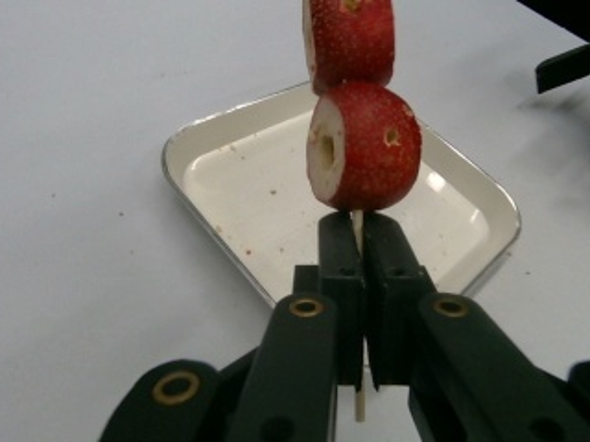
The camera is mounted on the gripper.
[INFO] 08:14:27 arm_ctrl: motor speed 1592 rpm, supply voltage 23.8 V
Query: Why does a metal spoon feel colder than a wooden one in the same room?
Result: Metal conducts heat away from your hand faster than wood does.
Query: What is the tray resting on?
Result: The tray is resting on a plain, pale surface.
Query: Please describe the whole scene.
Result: A black gripper holds a thin stick with red, speckled fruit threaded on it. Behind it, a shallow off-white tray with a few small crumbs rests on a pale surface. Part of another dark object shows at the top right.
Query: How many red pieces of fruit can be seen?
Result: Two red pieces of fruit can be seen.
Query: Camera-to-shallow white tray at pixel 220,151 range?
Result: 0.22 m.
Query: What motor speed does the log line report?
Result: 1592 rpm
